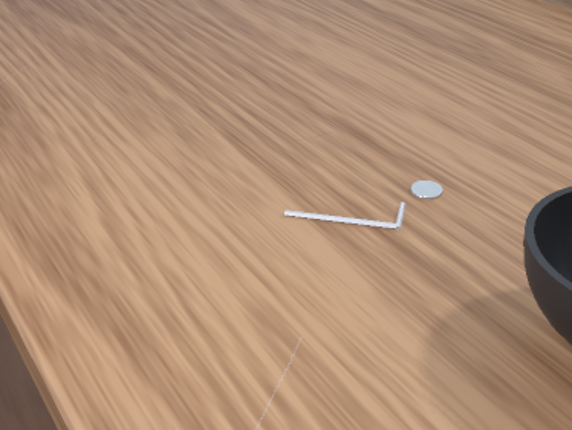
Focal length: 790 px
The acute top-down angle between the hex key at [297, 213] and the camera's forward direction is 75 deg.
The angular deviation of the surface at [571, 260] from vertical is 34 deg.
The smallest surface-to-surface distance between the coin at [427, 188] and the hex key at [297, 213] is 1.2 centimetres.
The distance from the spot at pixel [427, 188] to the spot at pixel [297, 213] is 8.2 centimetres.
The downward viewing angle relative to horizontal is 35 deg.
